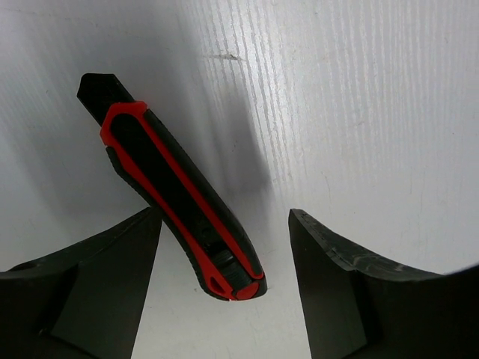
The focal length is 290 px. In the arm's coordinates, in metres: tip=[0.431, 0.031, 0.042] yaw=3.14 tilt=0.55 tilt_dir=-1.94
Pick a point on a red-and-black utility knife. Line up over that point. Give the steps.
Red-and-black utility knife: pixel (176, 197)
Going straight down, the gripper lands at: (222, 214)
Offset right in the picture: about -0.023 m
Offset up in the picture: about 0.012 m
Picture right, in the arm's axes = (cos(yaw), sin(yaw)) = (cos(3.14), sin(3.14)) = (-1.000, 0.002)
Picture up, in the arm's axes = (-sin(yaw), cos(yaw)) = (-0.002, -1.000)
Move = offset right * picture right + offset up * picture up = -0.023 * (-1.000, 0.002) + 0.012 * (-0.002, -1.000) = (0.023, -0.012) m
New position = tip + move = (0.431, 0.031) + (0.023, -0.012) = (0.454, 0.019) m
Length of the move = sqrt(0.023^2 + (-0.012)^2) = 0.026 m
Lined up to begin with (within 0.02 m)? 0.026 >= 0.02, so no
